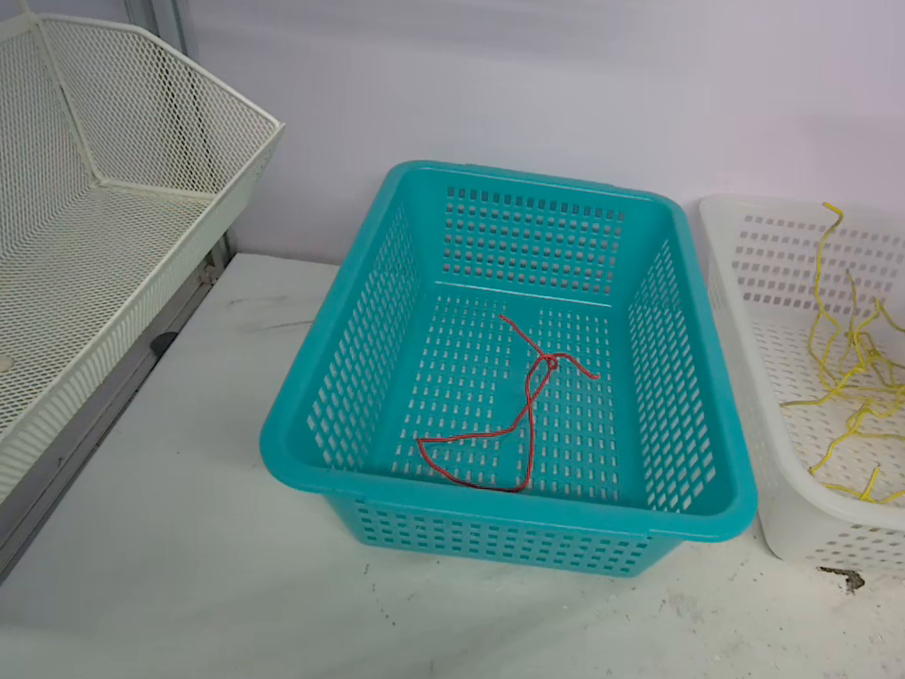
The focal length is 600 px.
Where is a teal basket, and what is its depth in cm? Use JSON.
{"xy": [482, 245], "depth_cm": 57.1}
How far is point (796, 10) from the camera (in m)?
0.47
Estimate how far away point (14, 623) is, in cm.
33.4
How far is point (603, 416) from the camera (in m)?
0.49
